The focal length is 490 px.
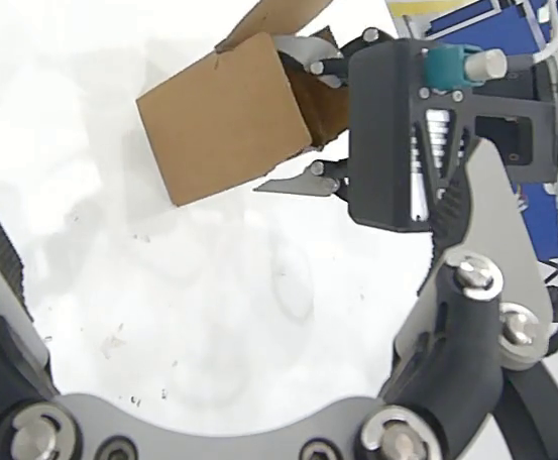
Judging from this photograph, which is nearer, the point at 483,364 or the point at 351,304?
the point at 483,364

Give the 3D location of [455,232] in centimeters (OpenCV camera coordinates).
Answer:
(3.5, 0.0, 10.3)

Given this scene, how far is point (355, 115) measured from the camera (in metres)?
0.18

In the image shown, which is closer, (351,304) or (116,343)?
(116,343)

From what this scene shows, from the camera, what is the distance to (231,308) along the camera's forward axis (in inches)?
14.23

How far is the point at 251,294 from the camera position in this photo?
14.95 inches

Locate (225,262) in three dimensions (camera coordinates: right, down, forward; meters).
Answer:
(-0.039, 0.024, 0.363)

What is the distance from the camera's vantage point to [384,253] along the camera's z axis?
0.56 meters

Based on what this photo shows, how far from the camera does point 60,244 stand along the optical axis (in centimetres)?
26.0

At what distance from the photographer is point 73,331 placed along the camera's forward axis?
26.2cm

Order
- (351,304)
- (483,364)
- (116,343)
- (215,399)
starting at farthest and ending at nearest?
1. (351,304)
2. (215,399)
3. (116,343)
4. (483,364)

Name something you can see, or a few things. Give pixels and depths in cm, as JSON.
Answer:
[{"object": "small brown carton", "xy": [226, 131], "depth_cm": 28.5}]

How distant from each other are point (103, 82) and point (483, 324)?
277 millimetres

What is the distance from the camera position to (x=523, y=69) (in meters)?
0.23

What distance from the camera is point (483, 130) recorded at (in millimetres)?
199

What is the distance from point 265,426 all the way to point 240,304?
84 millimetres

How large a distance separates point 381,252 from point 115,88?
0.36 meters

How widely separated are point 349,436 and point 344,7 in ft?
2.10
